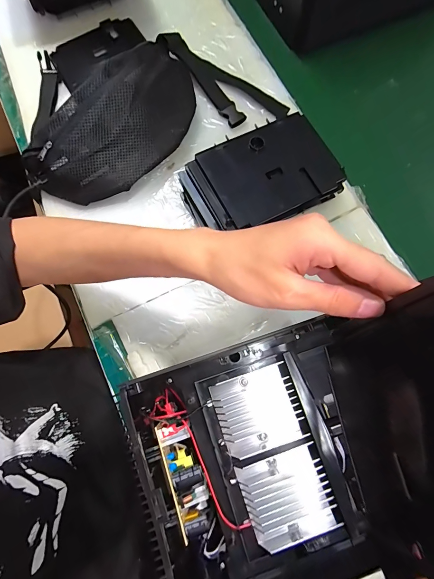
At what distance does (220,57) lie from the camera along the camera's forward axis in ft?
1.647

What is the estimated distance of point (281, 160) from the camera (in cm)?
39.6

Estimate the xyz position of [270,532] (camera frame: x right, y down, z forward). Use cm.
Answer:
(4.7, 21.0, 25.7)

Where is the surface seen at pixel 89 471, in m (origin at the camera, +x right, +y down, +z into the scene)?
(-0.154, 0.219, 0.357)

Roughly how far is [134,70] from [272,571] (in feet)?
1.933

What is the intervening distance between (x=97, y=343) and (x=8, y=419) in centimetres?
14.4

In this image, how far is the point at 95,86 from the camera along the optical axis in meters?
0.392

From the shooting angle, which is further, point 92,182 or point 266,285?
point 92,182

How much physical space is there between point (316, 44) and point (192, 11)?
0.783 ft

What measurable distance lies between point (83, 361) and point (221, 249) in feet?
1.300

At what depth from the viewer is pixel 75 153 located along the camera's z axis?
404mm

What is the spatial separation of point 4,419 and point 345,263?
0.309 m

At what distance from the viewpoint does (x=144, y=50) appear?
1.387ft

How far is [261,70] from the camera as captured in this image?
499 millimetres

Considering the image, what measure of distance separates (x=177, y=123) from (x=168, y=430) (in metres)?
0.403

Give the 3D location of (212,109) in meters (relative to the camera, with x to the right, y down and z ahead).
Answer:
(-0.008, -0.291, 0.481)

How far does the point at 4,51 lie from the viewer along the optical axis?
20.44 inches

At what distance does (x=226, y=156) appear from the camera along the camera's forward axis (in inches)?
15.53

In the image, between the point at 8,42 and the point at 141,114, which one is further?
the point at 8,42

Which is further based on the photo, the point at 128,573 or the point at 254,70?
the point at 254,70

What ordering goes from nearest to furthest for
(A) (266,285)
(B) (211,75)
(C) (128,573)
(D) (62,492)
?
1. (A) (266,285)
2. (D) (62,492)
3. (C) (128,573)
4. (B) (211,75)

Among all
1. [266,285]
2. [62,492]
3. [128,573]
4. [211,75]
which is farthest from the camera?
[211,75]

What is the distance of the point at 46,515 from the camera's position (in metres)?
0.260
